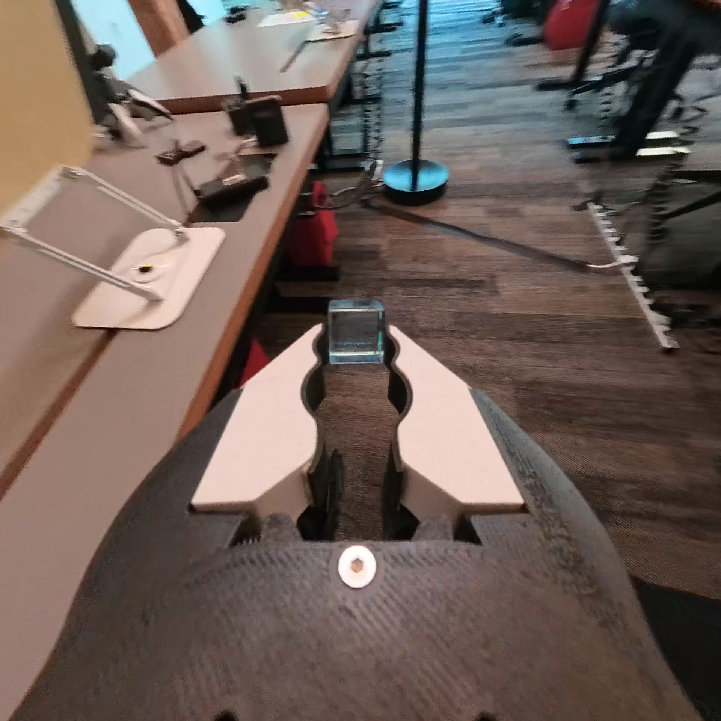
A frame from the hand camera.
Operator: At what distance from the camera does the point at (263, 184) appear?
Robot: Approximately 0.587 m
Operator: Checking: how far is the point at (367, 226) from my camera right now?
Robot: Approximately 1.662 m
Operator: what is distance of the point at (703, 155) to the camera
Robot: Approximately 1.711 m
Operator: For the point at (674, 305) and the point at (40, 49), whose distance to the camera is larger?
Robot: The point at (674, 305)
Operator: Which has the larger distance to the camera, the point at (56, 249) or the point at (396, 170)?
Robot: The point at (396, 170)
